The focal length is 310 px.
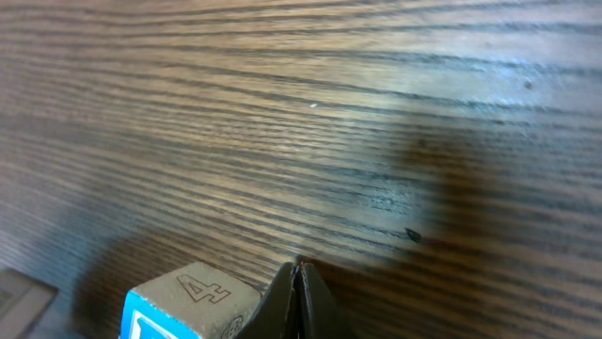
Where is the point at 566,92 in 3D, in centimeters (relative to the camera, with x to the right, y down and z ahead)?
(6.4, -1.8, 7.2)

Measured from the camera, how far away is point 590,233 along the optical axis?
0.071 metres

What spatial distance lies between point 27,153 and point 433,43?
20.2 cm

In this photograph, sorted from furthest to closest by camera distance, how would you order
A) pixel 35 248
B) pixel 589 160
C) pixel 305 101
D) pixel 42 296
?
pixel 35 248, pixel 42 296, pixel 305 101, pixel 589 160

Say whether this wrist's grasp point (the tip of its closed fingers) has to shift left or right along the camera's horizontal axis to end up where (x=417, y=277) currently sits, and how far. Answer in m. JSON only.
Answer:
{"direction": "right", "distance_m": 0.034}

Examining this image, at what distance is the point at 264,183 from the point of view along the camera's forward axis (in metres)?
0.105

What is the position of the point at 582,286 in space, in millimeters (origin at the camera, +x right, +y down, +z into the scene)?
(67, 28, 71)

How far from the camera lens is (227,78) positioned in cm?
11.0

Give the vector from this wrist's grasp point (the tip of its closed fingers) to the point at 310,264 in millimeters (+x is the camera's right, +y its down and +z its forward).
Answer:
(4, -4, 4)

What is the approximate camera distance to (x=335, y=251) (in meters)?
0.096

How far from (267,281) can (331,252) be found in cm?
2.6

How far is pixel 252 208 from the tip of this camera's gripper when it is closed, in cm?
2.9

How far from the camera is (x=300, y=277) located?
0.275ft

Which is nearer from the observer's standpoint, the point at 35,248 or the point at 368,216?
the point at 368,216

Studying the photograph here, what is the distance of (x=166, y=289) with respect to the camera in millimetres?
93

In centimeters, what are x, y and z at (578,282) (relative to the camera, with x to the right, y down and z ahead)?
(6.6, 2.7, 7.2)

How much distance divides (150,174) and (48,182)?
7.5cm

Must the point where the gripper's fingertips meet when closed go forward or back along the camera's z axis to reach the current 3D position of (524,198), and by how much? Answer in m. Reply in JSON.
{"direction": "back", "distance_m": 0.019}

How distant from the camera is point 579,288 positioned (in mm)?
72

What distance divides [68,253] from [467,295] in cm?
17.5

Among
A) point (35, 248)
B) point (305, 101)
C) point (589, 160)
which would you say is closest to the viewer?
point (589, 160)

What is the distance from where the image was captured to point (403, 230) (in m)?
0.087

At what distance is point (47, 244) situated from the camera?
15.9cm

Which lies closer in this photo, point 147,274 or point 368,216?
point 368,216

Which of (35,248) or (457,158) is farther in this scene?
(35,248)

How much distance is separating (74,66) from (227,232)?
4.50 inches

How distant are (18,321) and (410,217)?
5.91 inches
